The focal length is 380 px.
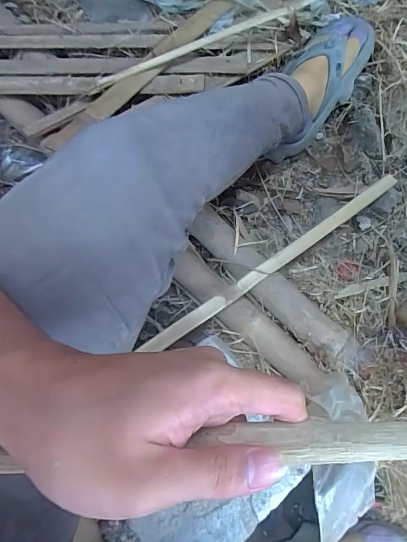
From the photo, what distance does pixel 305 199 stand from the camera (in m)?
0.63

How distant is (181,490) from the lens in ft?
0.56

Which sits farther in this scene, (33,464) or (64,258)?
(64,258)

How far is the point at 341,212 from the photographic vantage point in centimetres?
54.9

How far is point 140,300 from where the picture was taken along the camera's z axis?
346 mm

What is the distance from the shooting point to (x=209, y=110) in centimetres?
38.9

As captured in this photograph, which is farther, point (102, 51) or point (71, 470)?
point (102, 51)

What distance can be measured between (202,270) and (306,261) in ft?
0.57

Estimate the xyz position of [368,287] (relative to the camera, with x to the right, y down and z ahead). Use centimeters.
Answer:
(24.4, 2.2, 52.5)

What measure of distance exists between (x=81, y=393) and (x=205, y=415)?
54 millimetres

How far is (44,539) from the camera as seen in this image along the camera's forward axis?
39.3cm

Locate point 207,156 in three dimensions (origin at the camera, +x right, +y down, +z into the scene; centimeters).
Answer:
(0.7, -11.6, 37.3)

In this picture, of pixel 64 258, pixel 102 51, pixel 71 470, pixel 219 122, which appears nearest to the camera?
pixel 71 470

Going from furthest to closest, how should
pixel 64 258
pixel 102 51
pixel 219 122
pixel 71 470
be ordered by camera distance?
pixel 102 51 → pixel 219 122 → pixel 64 258 → pixel 71 470

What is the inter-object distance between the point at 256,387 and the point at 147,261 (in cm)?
17.6

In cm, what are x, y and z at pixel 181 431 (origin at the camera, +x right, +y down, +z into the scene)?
(-0.7, 6.9, 17.9)

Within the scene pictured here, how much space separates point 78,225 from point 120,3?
2.226ft

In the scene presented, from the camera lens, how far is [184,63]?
648mm

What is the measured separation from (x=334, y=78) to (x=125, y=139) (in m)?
0.46

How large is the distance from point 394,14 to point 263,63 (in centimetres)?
25.2

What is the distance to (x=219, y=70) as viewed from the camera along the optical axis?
64.5 cm

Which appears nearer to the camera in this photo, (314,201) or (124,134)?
(124,134)

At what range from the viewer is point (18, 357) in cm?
20.4
